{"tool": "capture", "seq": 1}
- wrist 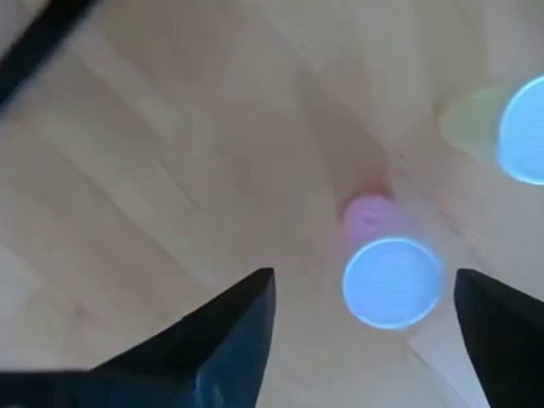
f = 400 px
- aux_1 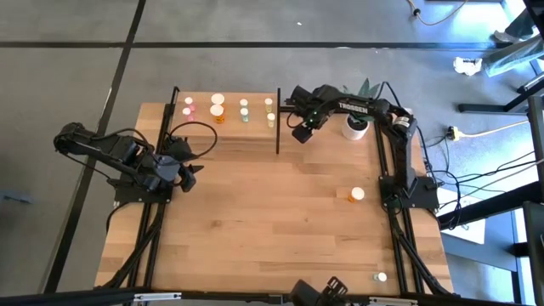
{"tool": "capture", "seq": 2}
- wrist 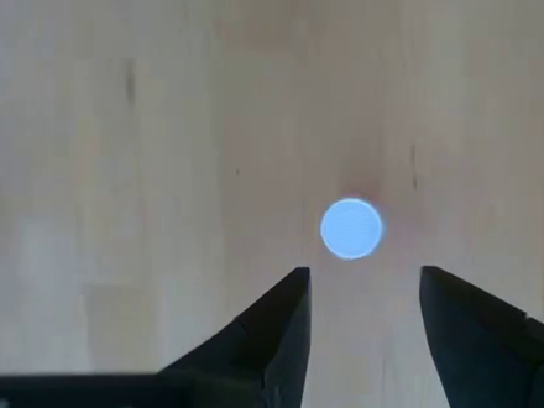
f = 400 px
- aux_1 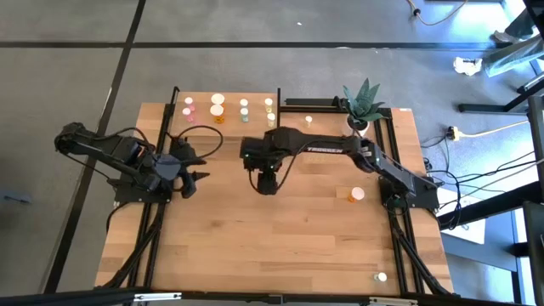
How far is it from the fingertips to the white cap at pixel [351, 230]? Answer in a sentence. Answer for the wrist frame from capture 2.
Measured from the fingertips, the white cap at pixel [351, 230] is 0.07 metres away.
